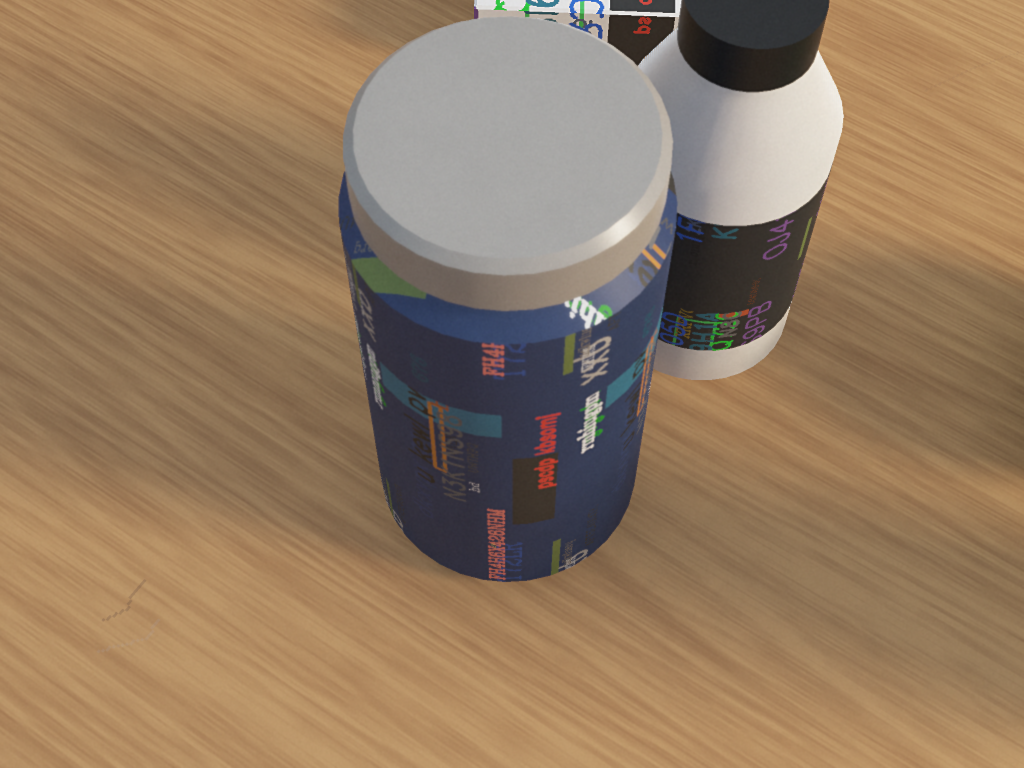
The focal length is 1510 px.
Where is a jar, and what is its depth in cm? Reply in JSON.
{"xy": [507, 286], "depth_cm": 25.6}
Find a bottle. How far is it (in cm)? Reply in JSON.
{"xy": [741, 174], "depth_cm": 32.5}
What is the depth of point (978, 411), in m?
0.39
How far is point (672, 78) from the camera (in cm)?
32.3
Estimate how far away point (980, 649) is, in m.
0.36
